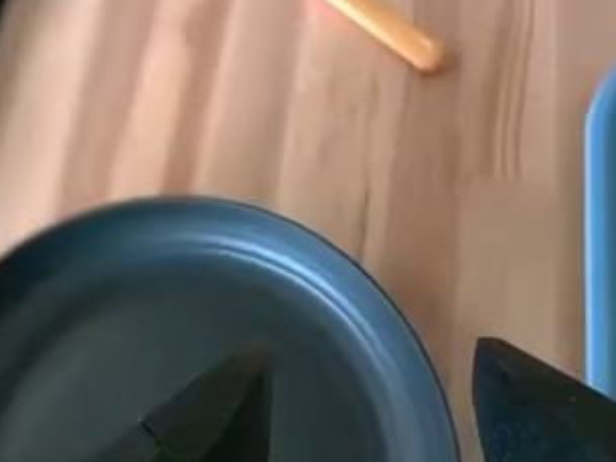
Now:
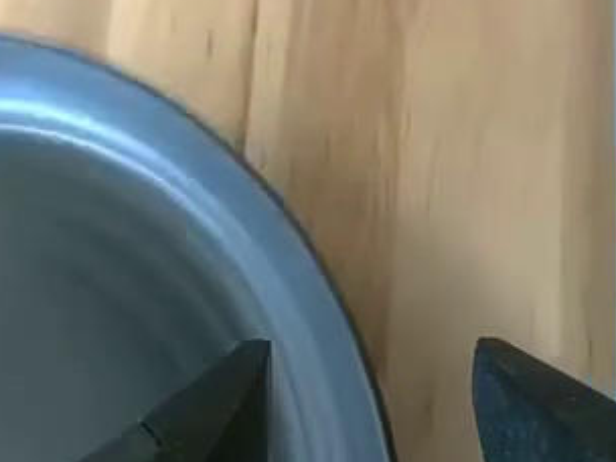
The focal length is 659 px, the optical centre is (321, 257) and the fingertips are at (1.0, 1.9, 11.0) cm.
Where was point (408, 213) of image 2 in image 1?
[462, 320]
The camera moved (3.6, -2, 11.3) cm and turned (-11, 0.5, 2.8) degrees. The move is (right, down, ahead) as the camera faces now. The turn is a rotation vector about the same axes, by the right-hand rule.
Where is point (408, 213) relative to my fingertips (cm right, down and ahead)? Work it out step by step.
In image 1: (462, 320)
Lens distortion: small
Corrected for the turn = (462, 320) rotated by (11, -0.5, -2.8) degrees = (456, 186)
Shift in x = 456 - 408 = 48 px
Pixels from centre = 456 - 321 = 135 px
Depth = (focal length * move right - pixels from centre * move ahead) / shift = (659 * 3.6 - 135 * 11.3) / 48 = (2372.4 - 1525.5) / 48 = 846.9 / 48 = 17.6 cm
Right of the camera = (x - centre x) * depth / focal length = (408 - 321) * 17.6 / 659 = 2.3 cm
Down from the camera = (y - centre y) * depth / focal length = (213 - 257) * 17.6 / 659 = -1.2 cm
From the fingertips = (right, down, depth) - fingertips = (2.3, -1.2, 17.6) - (1.0, 1.9, 11.0) = (1.3, -3.1, 6.6) cm
Would the fingertips close on that exact spot? no
